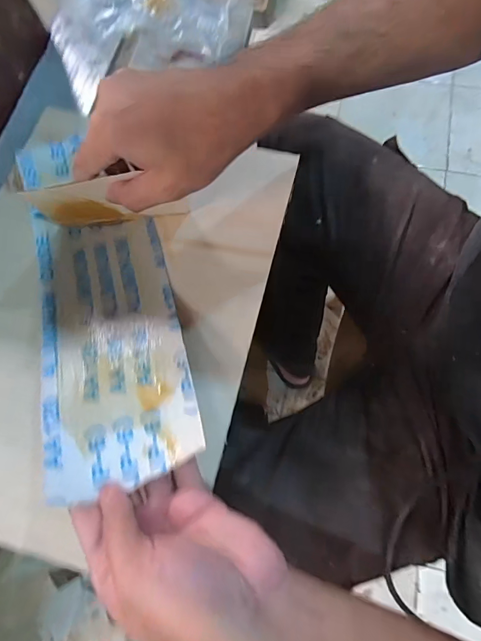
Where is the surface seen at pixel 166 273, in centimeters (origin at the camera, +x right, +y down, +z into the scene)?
(-6.0, -3.8, 30.0)

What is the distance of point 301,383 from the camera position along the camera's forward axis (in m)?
0.733

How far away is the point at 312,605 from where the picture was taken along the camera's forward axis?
0.189 meters

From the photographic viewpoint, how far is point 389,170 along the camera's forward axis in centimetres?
44.1

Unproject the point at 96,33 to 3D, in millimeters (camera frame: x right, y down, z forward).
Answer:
(-152, -304, 385)

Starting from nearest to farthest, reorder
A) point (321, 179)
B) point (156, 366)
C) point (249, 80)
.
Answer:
point (249, 80) → point (156, 366) → point (321, 179)

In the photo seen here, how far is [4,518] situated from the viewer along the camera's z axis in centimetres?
24.6

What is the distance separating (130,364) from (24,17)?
1.188 ft

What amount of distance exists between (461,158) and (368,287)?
72.0 centimetres

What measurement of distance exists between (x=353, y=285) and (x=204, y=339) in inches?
11.19

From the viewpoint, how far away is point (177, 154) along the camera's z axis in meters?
0.213

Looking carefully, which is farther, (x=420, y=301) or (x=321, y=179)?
(x=321, y=179)

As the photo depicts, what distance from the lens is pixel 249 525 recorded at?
21.2 cm

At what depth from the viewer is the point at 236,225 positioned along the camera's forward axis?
31.3 cm

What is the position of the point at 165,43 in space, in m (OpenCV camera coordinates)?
(-0.077, -0.286, 0.373)

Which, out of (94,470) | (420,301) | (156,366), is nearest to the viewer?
(94,470)

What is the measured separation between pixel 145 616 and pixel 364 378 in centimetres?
29.7

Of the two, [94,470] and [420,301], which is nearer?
[94,470]

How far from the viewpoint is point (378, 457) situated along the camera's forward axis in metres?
0.334

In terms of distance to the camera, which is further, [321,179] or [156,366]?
[321,179]

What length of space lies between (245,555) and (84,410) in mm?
133

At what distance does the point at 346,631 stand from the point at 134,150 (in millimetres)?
276

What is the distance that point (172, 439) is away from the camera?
23.1 cm
